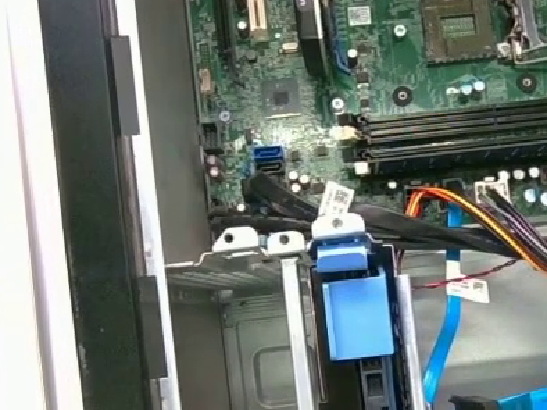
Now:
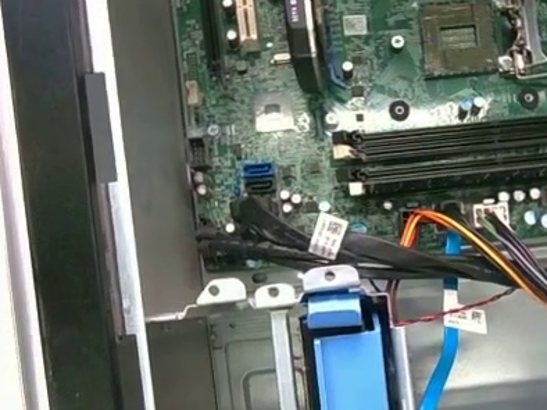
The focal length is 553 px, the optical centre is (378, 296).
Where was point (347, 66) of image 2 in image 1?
[352, 53]
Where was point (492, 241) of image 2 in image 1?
[493, 213]
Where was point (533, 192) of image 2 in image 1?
[532, 171]
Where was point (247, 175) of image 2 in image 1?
[258, 158]
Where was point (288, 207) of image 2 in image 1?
[296, 187]
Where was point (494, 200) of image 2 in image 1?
[495, 178]
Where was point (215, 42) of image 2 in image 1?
[226, 32]
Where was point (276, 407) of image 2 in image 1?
[286, 382]
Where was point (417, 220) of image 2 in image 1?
[420, 195]
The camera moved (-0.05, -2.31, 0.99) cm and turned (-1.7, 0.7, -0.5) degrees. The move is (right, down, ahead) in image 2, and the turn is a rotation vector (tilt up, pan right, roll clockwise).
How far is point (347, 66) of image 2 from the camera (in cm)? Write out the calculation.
Same point in image 1: (352, 53)
Lens distortion: small
With the camera's turn undone = (352, 53) rotated by (1.7, -0.7, 0.5) degrees = (347, 33)
Disparity in y = 33 - 66 = -33 px
Pixels from centre = 33 - 296 = -263 px
Depth = (focal length · move down - pixels from centre · move ahead) / disparity = (553 · (-2.31) - (-263) · 0.99) / (-33) = (-1277.43 - (-260.37)) / (-33) = -1017.06 / (-33) = 30.8 cm
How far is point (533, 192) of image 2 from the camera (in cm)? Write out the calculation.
Same point in image 1: (532, 171)
Lens distortion: small
With the camera's turn undone = (532, 171) rotated by (1.7, -0.7, 0.5) degrees = (527, 155)
Disparity in y = 155 - 192 = -37 px
Pixels from centre = 155 - 296 = -141 px
Depth = (focal length · move down - pixels from centre · move ahead) / disparity = (553 · (-2.31) - (-141) · 0.99) / (-37) = (-1277.43 - (-139.59)) / (-37) = -1137.84 / (-37) = 30.8 cm
